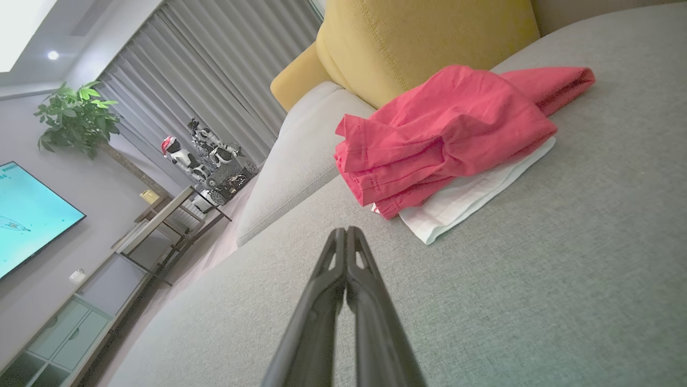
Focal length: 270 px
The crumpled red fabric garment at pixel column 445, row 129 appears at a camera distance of 0.2 metres.
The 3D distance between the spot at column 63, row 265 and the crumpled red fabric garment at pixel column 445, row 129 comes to 3.1 metres.
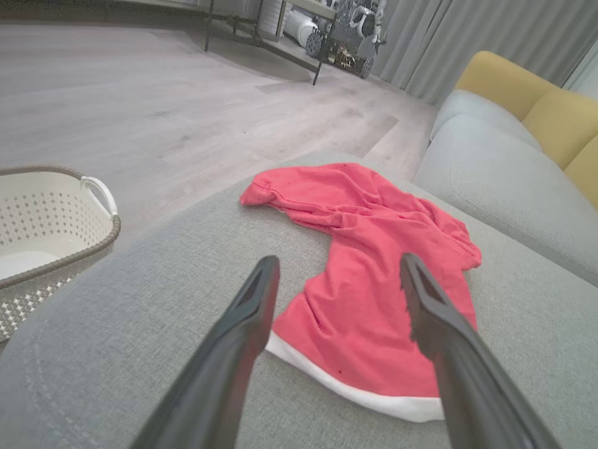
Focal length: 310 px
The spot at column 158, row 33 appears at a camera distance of 1.9 metres.
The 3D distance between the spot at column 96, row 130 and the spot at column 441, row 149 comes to 1.1 metres.
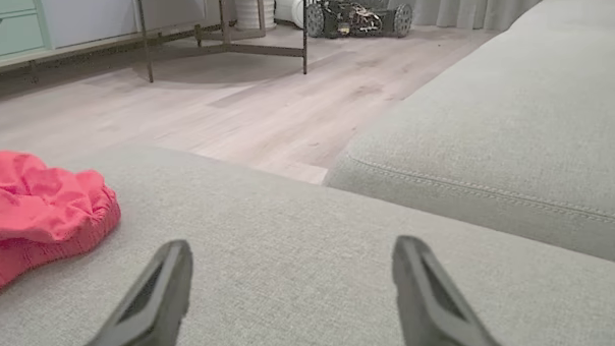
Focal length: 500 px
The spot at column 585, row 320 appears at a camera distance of 0.3 metres.
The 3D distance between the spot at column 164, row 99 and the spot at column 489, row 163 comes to 1.7 metres.
